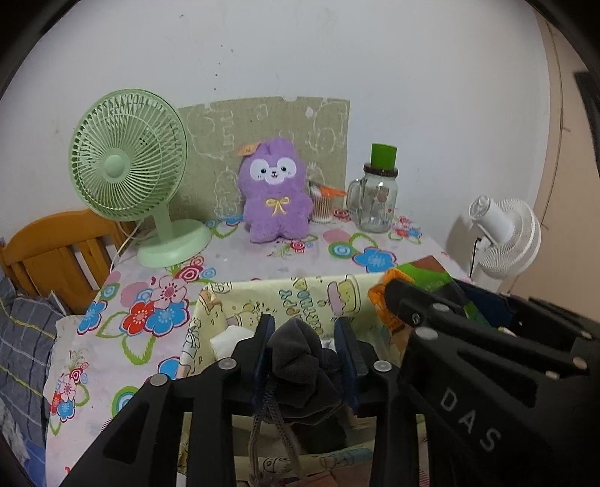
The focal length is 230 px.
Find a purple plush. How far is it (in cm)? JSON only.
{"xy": [276, 191], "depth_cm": 41.3}
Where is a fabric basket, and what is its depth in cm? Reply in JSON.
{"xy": [285, 296], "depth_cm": 20.6}
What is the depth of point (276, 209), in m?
0.417
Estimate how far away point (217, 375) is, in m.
0.069
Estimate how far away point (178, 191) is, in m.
0.481
